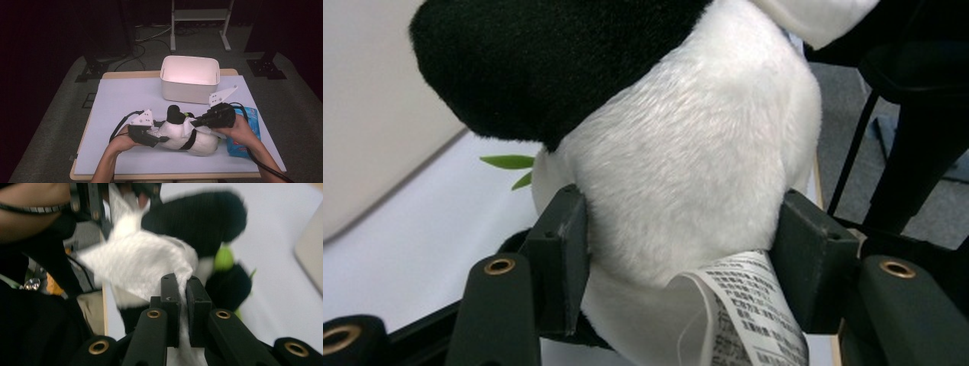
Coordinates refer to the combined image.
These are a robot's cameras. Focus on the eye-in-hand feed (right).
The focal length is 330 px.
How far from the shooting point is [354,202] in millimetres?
238

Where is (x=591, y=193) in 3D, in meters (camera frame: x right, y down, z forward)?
(-0.017, 0.003, 0.102)

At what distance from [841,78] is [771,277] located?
180.6 cm

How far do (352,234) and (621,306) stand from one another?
9.85 inches

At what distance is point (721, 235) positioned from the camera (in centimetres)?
10.5

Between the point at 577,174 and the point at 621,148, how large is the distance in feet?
0.05

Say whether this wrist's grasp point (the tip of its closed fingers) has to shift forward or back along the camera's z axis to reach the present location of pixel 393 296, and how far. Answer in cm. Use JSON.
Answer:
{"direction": "forward", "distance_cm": 10.0}

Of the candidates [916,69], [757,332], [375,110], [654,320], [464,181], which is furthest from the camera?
[916,69]

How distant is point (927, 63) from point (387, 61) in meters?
0.48

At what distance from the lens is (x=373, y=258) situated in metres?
0.23

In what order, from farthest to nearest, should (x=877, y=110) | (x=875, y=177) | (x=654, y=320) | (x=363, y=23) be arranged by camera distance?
1. (x=877, y=110)
2. (x=875, y=177)
3. (x=363, y=23)
4. (x=654, y=320)

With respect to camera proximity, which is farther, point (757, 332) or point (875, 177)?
point (875, 177)

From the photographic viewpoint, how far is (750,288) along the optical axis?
8.0cm

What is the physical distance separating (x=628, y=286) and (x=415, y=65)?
0.24m

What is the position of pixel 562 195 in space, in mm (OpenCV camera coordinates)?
(-23, 3, 90)

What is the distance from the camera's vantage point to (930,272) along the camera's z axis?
33.3 cm

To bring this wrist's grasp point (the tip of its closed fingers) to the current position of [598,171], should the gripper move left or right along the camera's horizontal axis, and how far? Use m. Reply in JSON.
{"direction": "left", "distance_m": 0.025}

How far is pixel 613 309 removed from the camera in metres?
0.10

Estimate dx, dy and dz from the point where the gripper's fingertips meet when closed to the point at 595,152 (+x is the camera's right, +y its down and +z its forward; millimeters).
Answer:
(-26, -18, -5)

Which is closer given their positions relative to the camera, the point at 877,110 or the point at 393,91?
the point at 393,91

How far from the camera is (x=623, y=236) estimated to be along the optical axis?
11.0cm

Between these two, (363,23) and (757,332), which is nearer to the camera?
(757,332)

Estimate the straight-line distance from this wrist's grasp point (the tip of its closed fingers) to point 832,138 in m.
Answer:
1.41

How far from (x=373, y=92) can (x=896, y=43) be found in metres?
0.50

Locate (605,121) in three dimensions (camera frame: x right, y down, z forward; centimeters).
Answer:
(-1.3, -2.0, 10.7)

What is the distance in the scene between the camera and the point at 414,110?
0.25 metres

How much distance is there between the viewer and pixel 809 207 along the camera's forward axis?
8.5cm
